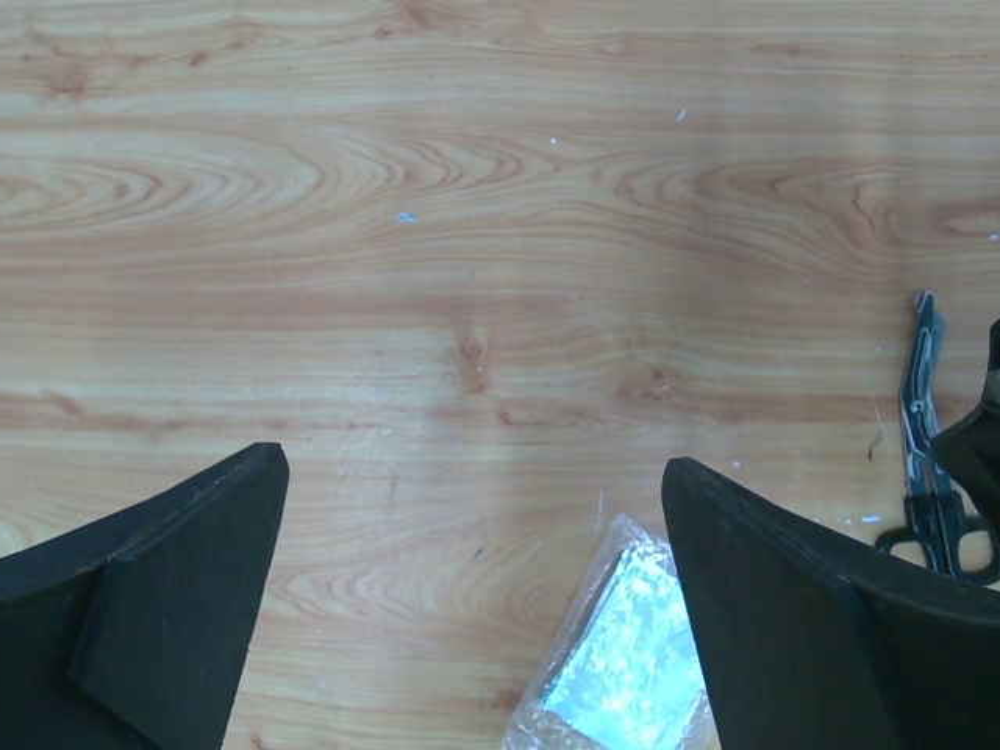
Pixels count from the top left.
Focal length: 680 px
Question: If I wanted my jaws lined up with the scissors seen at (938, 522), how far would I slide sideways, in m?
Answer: Estimate: 0.22 metres to the right.

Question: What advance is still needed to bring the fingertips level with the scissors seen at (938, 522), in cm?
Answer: About 8 centimetres, forward only.

